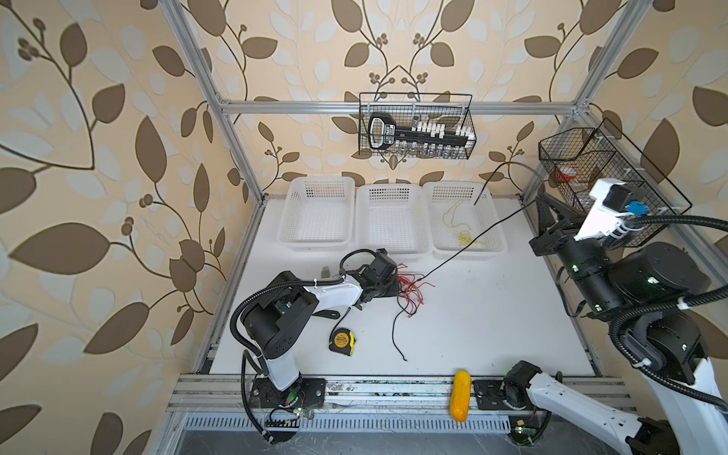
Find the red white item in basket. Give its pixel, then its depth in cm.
(567, 174), 81.4 cm
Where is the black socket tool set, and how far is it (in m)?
(383, 132), 0.856 m
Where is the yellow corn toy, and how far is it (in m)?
(461, 386), 0.734 m
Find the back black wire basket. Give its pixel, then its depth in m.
(391, 125), 0.834 m
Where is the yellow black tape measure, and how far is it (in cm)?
(342, 341), 81.3 cm
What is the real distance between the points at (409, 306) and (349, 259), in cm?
24.0
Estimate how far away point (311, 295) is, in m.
0.499
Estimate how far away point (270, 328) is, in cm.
47.5
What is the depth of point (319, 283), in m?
0.559
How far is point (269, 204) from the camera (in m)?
1.219
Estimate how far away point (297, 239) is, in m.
1.079
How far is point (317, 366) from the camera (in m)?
0.885
